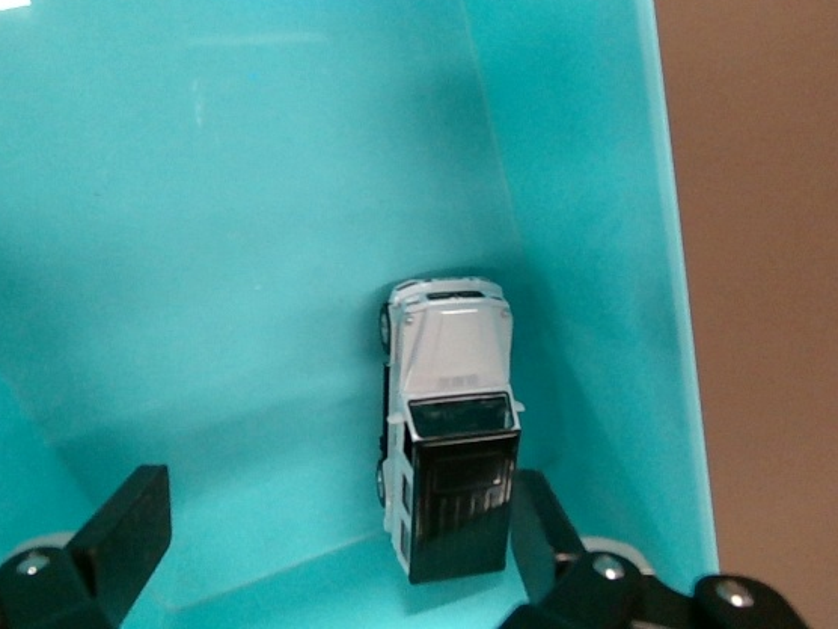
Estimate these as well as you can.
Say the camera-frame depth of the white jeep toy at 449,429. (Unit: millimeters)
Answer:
224 millimeters.
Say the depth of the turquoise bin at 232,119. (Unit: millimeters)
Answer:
217 millimeters.
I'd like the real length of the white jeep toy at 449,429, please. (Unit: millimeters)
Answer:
125 millimeters.
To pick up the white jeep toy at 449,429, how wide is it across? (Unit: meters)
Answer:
0.057 meters.
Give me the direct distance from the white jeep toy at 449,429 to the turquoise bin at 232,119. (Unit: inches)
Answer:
5.6 inches.
